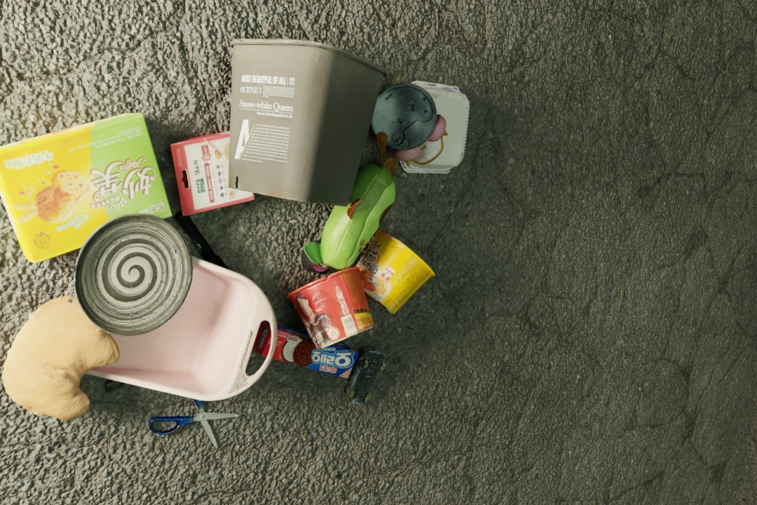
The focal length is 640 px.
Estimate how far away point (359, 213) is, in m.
1.064
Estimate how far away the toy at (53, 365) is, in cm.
92.7
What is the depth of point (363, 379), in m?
1.264
